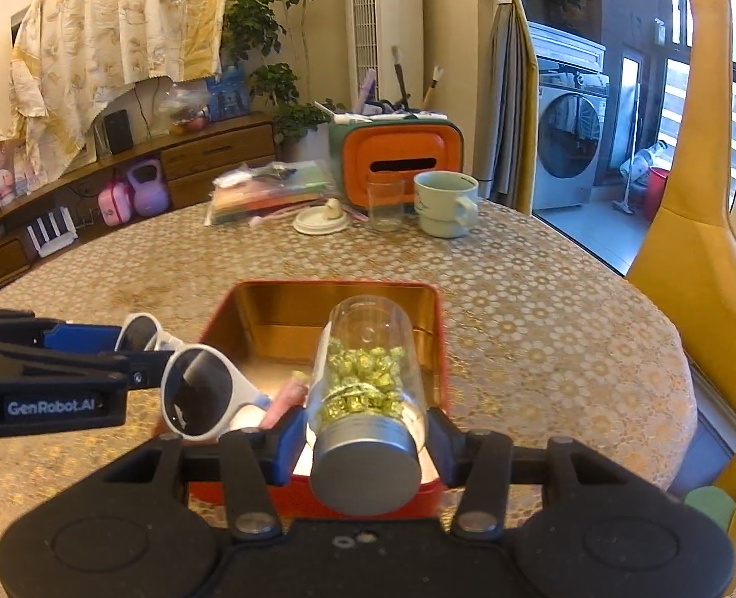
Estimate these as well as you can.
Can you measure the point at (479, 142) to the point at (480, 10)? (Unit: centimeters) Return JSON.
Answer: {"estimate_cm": 60.3}
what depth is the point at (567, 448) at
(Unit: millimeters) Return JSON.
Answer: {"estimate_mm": 77}
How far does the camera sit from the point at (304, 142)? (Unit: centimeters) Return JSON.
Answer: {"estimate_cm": 159.7}
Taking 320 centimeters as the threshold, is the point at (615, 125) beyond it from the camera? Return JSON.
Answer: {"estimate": false}
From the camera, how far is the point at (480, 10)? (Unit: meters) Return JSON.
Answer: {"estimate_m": 1.162}
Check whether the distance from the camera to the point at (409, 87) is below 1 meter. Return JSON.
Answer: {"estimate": false}
